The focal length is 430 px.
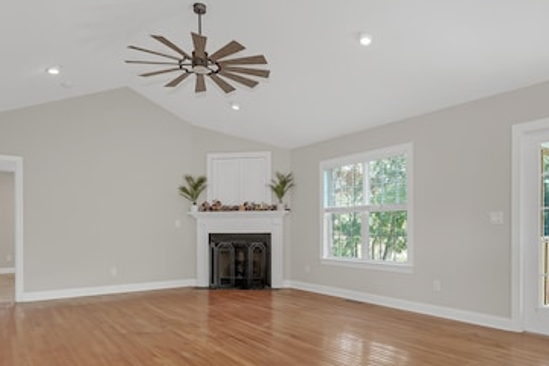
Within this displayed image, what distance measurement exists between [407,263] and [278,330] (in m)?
2.02

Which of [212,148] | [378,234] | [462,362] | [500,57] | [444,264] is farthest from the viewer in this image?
[212,148]

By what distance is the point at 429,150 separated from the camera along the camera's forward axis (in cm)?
514

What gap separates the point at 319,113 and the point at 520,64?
2621 mm

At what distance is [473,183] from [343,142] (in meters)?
2.29

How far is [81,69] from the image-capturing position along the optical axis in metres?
5.32

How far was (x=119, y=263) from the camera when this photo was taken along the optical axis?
6.80m

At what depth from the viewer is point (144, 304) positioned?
5.69 metres

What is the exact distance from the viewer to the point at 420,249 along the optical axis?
5.10 m

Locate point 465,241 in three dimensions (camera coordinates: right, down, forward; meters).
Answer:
(2.12, 0.66, 4.61)

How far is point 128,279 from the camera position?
22.5ft

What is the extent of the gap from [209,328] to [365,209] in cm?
291

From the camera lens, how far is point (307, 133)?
6.77 metres

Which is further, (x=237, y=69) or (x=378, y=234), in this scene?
(x=378, y=234)

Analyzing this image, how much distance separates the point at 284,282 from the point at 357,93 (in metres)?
3.63

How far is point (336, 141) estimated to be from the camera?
262 inches

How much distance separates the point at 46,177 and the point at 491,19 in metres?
5.91

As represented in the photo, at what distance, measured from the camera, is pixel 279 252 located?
290 inches

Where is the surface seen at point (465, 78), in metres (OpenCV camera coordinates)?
(1.92, -1.02, 4.35)

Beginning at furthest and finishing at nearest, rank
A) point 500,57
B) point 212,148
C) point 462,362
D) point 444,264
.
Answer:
point 212,148 > point 444,264 > point 500,57 > point 462,362

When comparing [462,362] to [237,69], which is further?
[237,69]

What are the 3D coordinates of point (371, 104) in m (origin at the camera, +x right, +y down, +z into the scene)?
(1.20, -0.94, 5.37)
